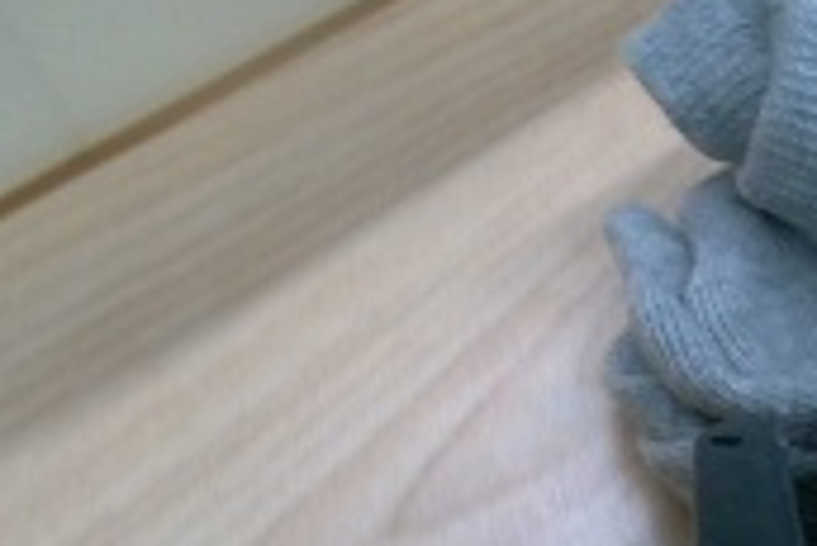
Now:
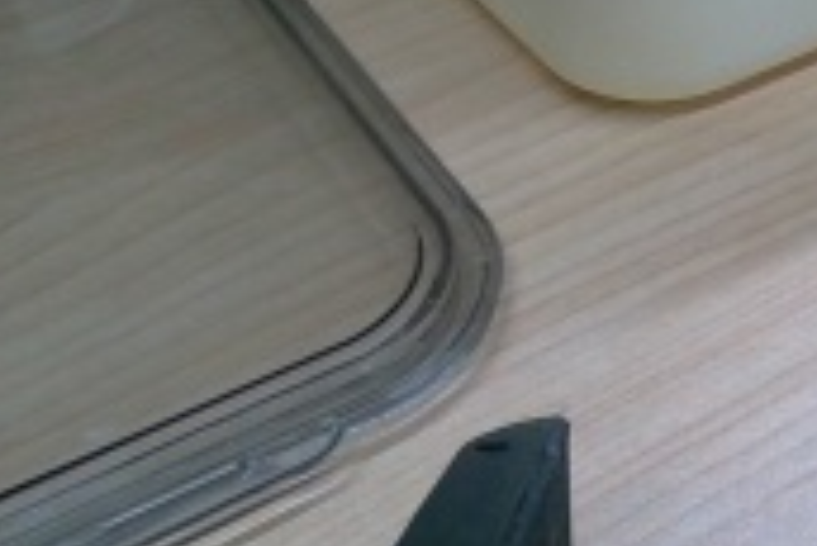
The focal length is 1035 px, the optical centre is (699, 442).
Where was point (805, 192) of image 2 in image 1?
out of view
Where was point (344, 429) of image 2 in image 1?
out of view
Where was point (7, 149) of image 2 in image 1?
out of view
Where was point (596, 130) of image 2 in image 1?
out of view
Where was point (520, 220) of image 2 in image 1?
out of view
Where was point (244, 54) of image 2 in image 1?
out of view
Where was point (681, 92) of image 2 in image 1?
out of view
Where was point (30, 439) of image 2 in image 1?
out of view
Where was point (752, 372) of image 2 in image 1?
out of view
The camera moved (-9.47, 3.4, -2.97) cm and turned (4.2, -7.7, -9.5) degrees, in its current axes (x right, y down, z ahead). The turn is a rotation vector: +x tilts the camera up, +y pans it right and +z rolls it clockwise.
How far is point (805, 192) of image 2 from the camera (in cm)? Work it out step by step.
Same point in image 1: out of view, so can't triangulate
Depth ≈ 17.7 cm
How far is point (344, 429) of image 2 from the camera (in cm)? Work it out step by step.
Same point in image 1: out of view, so can't triangulate
Depth ≈ 14.5 cm
